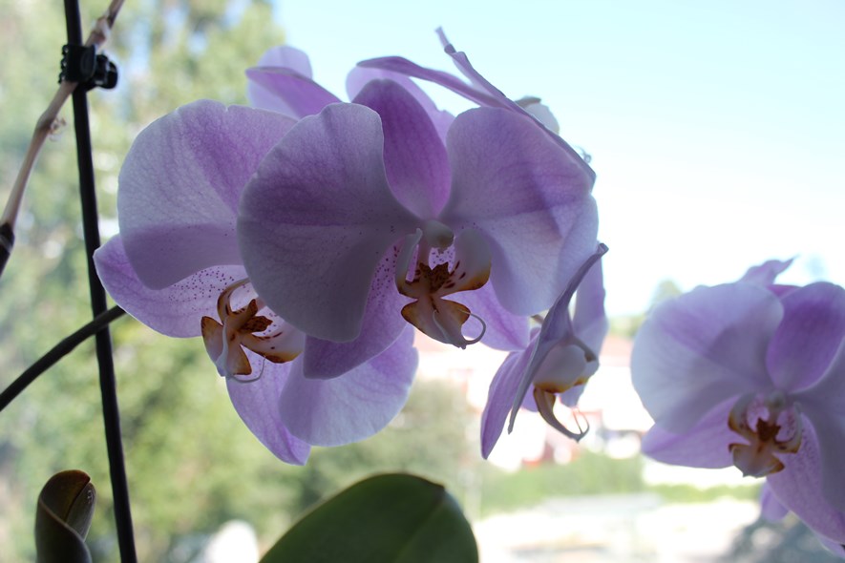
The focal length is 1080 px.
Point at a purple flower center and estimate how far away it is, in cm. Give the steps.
Pixel: (246, 333)
Endpoints: (202, 318), (301, 352)
Apparent size = sqrt((301 - 202)^2 + (352 - 318)^2) = 105 px
Actual size ≈ 2.9 cm
Depth = focal length * actual size / apparent size = 1080 * 2.9 / 105 = 29.8 cm
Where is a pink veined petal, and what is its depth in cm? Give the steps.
Pixel: (322, 222)
Endpoints: (306, 333), (339, 104)
Apparent size = sqrt((339 - 306)^2 + (333 - 104)^2) = 231 px
Actual size ≈ 5.9 cm
Depth = focal length * actual size / apparent size = 1080 * 5.9 / 231 = 27.6 cm
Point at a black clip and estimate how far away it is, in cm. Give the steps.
Pixel: (87, 68)
Endpoints: (62, 57), (116, 79)
Apparent size = sqrt((116 - 62)^2 + (79 - 57)^2) = 58 px
Actual size ≈ 1.8 cm
Depth = focal length * actual size / apparent size = 1080 * 1.8 / 58 = 33.5 cm
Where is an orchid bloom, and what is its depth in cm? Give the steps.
Pixel: (218, 287)
Endpoints: (140, 135), (335, 445)
Apparent size = sqrt((335 - 140)^2 + (445 - 135)^2) = 366 px
Actual size ≈ 10.2 cm
Depth = focal length * actual size / apparent size = 1080 * 10.2 / 366 = 30.1 cm
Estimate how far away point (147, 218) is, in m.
0.291
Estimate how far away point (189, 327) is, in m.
0.317
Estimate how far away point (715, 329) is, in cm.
36.4
